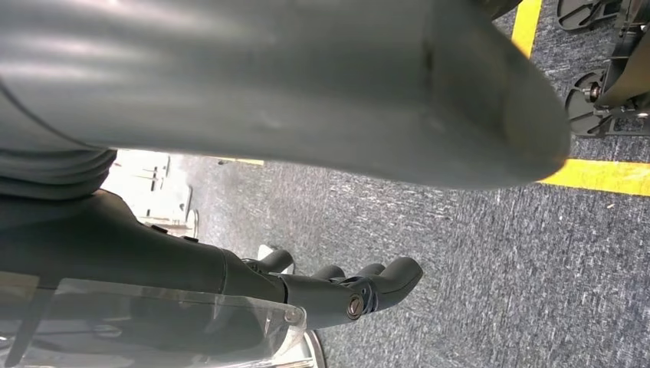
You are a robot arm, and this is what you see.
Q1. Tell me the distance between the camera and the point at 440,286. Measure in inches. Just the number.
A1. 30.4

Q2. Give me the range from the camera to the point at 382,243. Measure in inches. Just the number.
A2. 38.0

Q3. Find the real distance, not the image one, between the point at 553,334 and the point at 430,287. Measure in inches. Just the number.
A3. 10.7

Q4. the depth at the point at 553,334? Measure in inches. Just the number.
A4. 22.0

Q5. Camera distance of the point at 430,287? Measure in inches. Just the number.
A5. 31.3

